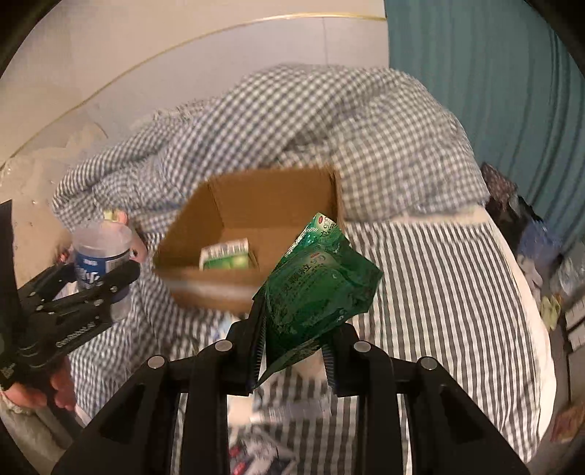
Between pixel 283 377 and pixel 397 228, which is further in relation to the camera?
pixel 397 228

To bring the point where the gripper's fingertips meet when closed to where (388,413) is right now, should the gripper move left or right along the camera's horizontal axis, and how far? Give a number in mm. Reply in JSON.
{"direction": "right", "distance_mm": 25}

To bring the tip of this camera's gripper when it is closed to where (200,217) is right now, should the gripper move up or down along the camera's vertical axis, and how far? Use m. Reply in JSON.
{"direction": "up", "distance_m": 0.088}

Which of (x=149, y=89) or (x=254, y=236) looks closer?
(x=254, y=236)

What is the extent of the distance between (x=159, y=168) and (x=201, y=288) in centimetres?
33.8

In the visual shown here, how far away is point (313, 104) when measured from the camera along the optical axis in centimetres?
35.8

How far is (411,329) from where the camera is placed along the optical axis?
0.279m

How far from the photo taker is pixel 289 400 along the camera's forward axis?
0.269 meters

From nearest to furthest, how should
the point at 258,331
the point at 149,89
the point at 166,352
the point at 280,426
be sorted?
the point at 258,331 → the point at 280,426 → the point at 166,352 → the point at 149,89

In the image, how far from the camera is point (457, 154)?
14.01 inches

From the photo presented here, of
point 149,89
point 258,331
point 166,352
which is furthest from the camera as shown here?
point 149,89

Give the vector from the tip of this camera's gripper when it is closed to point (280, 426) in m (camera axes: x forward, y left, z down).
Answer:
(0.110, 0.015, 0.222)

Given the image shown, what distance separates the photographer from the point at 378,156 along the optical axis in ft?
1.228

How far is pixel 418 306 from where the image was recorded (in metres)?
0.298

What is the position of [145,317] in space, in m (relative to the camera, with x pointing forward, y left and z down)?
(0.375, 0.299, 0.150)

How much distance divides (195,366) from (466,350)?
359mm

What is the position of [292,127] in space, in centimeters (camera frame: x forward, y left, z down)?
(37.5, -0.3, -21.7)

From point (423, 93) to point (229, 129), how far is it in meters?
0.451

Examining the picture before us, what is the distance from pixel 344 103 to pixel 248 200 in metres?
0.273

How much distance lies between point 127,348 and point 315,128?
23.16 inches

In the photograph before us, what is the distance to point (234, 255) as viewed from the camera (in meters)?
0.362

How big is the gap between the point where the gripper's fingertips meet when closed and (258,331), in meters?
0.046

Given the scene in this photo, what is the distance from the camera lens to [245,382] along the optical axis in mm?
62

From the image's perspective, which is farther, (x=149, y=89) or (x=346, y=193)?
(x=149, y=89)

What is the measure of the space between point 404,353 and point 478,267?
22.5 centimetres

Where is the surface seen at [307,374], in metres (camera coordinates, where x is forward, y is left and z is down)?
(0.286, -0.025, 0.188)

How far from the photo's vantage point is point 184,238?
14.11 inches
